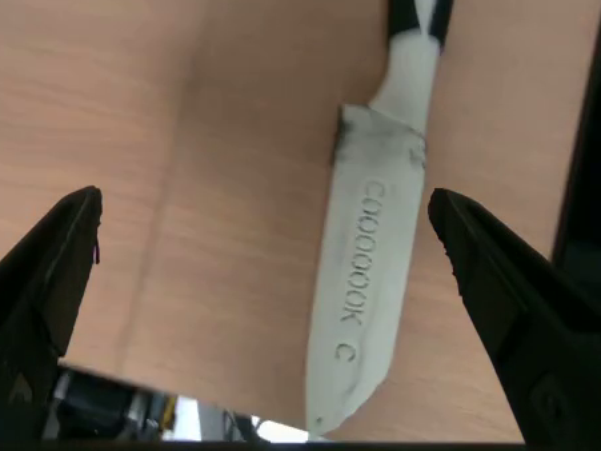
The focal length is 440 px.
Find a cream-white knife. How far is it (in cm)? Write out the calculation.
Pixel: (365, 291)
Edges: (329, 195), (419, 209)
Span in the image = √((419 − 329)² + (209 − 195)²) = 91 px
Real span ≈ 4.7 cm
Distance from the camera = focal length × real span ÷ span in the image = 440 × 4.7 ÷ 91 = 22.7 cm
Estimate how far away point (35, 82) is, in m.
0.257
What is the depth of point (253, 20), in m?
0.253
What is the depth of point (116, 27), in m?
0.257
